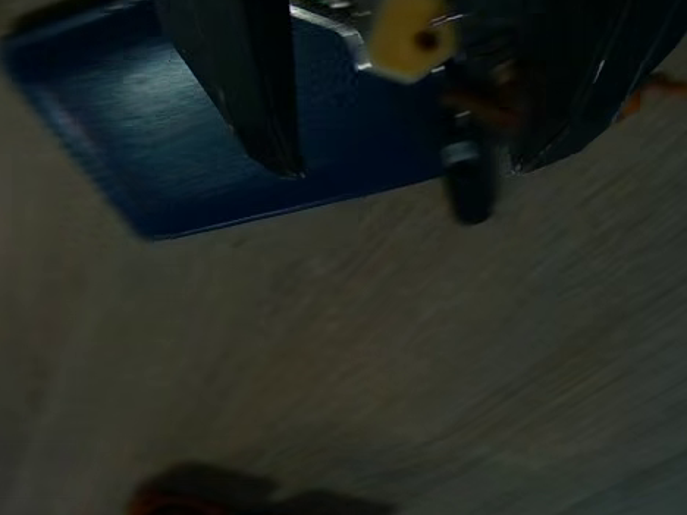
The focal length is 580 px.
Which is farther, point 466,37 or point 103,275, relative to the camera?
point 103,275

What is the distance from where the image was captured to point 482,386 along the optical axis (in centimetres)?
25.5

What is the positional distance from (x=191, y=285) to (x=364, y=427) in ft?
0.403

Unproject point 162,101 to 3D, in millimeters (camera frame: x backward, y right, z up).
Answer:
(-154, -48, 41)

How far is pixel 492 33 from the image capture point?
131mm

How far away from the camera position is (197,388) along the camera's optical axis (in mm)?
267

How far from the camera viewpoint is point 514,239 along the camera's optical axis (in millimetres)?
189

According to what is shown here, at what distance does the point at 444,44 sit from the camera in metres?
0.127

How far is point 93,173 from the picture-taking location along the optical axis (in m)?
0.172

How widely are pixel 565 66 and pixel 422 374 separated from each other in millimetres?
185

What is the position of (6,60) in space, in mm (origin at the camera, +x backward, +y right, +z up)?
(-146, -84, 49)

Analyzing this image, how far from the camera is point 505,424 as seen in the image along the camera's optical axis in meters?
0.280

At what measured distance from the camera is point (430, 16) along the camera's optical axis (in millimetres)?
123

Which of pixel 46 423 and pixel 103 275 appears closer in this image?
pixel 103 275

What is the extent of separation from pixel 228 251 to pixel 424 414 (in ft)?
0.437

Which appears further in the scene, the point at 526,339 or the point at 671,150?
the point at 526,339

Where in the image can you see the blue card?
[226, 137]

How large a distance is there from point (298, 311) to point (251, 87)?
14.9 cm
